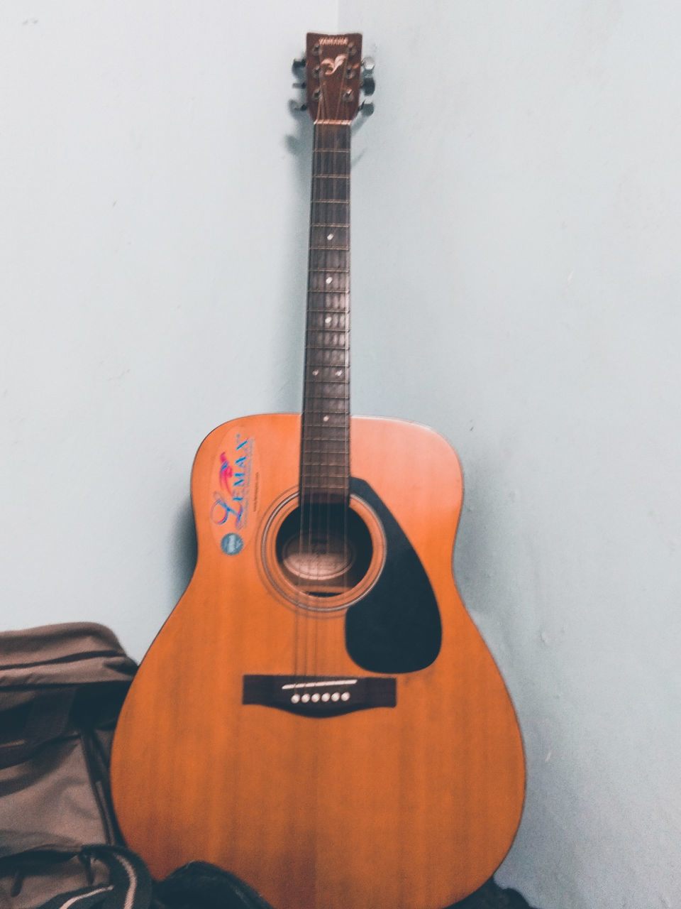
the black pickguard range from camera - 88.6 centimetres
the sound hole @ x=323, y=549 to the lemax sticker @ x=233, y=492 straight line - 13.1 centimetres
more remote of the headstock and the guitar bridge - the headstock
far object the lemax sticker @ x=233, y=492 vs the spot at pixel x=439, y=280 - the spot at pixel x=439, y=280
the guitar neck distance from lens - 98.5 centimetres
